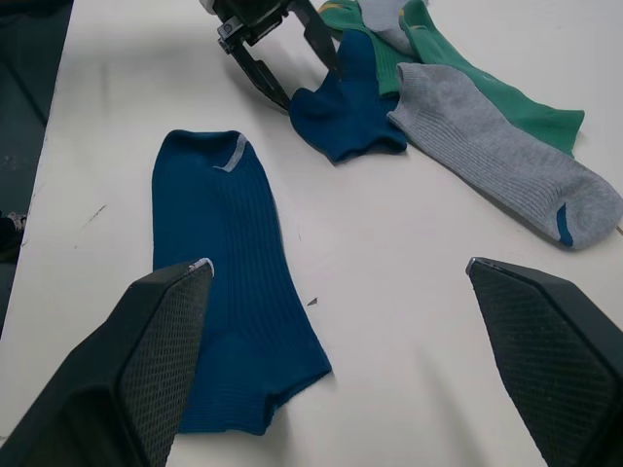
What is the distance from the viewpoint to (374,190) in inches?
11.11

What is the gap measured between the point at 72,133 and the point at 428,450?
1.085ft

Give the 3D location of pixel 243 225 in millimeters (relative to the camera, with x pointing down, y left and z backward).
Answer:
(-4, 43, -247)

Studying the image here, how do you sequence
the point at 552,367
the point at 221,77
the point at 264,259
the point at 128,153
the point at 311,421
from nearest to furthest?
1. the point at 552,367
2. the point at 311,421
3. the point at 264,259
4. the point at 128,153
5. the point at 221,77

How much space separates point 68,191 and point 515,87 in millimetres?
414

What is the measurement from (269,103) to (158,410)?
0.304m

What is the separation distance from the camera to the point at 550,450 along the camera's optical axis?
7.0 cm

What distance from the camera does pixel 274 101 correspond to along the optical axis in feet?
1.082

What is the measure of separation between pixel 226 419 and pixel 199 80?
29.4 centimetres

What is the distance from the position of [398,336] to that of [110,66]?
1.157 ft

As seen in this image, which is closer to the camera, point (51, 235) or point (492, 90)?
point (51, 235)

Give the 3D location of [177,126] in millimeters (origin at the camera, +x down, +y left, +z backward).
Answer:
(-86, 109, -310)

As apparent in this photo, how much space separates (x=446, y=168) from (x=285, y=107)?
0.145 meters

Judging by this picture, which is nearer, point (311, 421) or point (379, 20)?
point (311, 421)

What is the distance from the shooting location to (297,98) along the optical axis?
12.98 inches

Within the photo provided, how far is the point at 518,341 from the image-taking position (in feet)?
0.263

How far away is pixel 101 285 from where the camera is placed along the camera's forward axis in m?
0.224

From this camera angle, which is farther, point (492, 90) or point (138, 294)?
point (492, 90)

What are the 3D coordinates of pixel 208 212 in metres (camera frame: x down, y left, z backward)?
(-0.013, 0.067, -0.252)

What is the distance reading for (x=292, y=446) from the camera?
17.9 centimetres

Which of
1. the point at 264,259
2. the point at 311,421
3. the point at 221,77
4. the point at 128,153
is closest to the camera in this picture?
the point at 311,421

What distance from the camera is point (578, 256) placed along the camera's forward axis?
0.844 ft

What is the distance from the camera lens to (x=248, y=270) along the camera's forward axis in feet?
0.747
